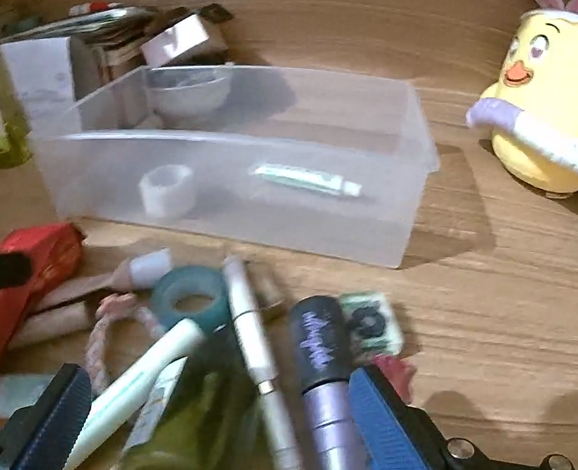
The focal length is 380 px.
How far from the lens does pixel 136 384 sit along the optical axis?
142 millimetres

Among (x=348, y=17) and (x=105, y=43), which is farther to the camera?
(x=348, y=17)

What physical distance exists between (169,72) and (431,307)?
1.003 ft

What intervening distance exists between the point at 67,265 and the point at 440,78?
41.7cm

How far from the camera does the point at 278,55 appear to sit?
16.36 inches

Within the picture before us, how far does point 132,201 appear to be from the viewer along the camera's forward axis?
0.799 ft

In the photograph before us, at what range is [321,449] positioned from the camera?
127 mm

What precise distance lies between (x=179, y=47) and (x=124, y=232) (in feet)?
0.71

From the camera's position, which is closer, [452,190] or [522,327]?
[522,327]

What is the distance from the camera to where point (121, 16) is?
0.31 m

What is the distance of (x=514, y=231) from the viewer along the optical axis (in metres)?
0.27

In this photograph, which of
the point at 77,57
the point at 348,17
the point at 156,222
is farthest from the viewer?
the point at 348,17

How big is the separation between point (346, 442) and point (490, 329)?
0.387 ft

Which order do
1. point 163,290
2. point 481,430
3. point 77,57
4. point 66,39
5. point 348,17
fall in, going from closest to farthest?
1. point 481,430
2. point 163,290
3. point 66,39
4. point 77,57
5. point 348,17

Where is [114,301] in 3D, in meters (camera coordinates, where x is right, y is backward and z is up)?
(-0.090, -0.182, -0.034)

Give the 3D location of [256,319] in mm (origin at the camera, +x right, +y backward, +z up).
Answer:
(-14, -172, -38)

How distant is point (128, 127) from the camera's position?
13.01 inches

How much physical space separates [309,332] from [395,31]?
363 mm

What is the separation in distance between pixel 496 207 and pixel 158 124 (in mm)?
329

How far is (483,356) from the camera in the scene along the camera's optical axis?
18.0 cm

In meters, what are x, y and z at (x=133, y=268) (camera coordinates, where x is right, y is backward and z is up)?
(-0.085, -0.198, -0.018)

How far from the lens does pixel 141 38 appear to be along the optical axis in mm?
363

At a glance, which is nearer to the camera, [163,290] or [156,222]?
[163,290]
